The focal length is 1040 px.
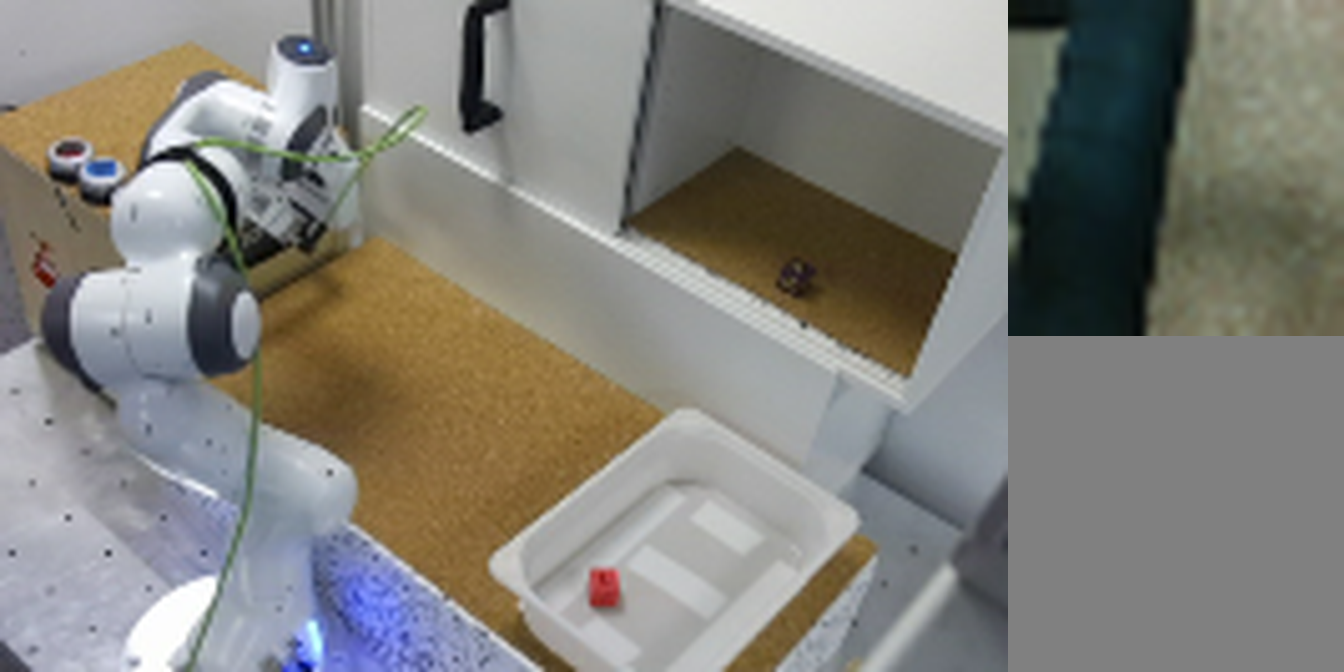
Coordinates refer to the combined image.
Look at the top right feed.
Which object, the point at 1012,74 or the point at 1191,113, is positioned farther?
the point at 1191,113

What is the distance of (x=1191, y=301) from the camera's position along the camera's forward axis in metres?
0.369

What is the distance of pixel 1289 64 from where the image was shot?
0.423 m

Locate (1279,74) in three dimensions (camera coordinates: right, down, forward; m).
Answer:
(0.042, -0.038, 0.421)

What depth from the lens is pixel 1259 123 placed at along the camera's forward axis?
16.10 inches

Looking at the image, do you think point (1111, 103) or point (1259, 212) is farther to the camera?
point (1259, 212)

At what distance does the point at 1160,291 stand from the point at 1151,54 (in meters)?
0.159

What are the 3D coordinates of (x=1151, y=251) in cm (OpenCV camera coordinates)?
(-0.5, 1.7, 21.5)

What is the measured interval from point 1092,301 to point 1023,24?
0.106m

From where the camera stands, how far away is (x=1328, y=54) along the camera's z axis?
420 mm

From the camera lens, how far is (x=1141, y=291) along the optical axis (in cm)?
20.8

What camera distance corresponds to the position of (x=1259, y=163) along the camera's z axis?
39.7cm

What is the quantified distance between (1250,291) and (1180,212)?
0.046 metres

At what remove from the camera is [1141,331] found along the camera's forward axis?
0.206 meters

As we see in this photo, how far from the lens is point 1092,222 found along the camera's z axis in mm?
207

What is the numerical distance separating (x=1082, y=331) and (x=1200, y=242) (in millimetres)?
192
